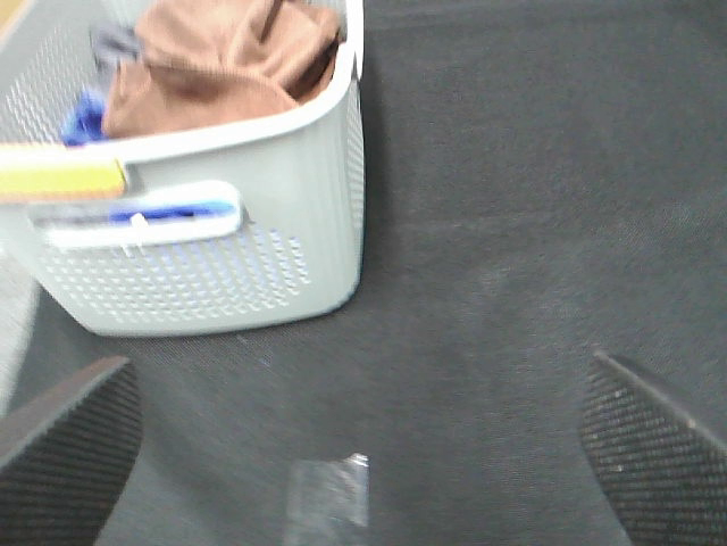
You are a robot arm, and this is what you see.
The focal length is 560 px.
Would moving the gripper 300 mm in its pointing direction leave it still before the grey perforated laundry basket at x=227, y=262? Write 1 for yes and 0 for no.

0

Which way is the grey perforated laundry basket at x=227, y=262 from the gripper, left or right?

left

